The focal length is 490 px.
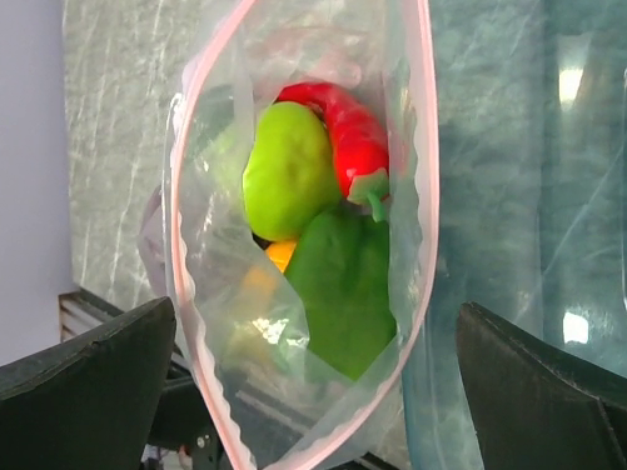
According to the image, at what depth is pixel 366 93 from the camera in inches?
12.60

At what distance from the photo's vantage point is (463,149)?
280 millimetres

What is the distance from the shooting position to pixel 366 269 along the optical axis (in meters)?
0.245

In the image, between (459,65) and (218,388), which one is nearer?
(218,388)

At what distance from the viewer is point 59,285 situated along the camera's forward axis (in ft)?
2.350

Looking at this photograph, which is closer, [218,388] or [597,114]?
[218,388]

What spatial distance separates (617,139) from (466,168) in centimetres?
7.8

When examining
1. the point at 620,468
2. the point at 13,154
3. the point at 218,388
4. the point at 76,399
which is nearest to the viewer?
the point at 620,468

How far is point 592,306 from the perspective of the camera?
0.784ft

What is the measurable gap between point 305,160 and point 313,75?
106 millimetres

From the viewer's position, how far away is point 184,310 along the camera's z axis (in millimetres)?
154

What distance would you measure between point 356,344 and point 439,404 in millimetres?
110

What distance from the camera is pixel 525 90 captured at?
9.99 inches

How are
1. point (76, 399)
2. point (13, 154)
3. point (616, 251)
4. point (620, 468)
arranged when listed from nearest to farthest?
1. point (620, 468)
2. point (76, 399)
3. point (616, 251)
4. point (13, 154)

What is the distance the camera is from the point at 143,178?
1.747 feet

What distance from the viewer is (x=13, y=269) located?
669 mm

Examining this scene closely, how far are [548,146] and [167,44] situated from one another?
1.220 ft

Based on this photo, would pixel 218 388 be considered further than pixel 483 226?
No

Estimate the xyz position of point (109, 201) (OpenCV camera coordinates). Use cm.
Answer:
(-24.3, -3.9, 59.3)

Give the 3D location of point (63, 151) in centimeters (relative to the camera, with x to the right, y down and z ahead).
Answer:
(-34.5, -11.5, 68.9)

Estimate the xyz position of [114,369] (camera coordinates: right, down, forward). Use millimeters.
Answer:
(-45, 30, 111)

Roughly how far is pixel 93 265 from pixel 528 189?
0.561 meters
